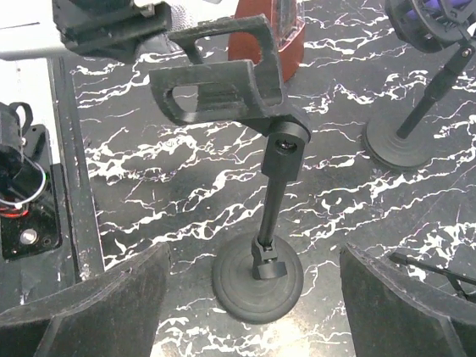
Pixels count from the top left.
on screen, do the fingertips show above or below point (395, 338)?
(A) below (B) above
B
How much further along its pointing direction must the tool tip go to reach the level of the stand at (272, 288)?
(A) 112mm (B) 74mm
A
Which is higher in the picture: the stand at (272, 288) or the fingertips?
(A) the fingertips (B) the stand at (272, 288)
A
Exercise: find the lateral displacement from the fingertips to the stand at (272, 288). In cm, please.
Right: 2.0cm
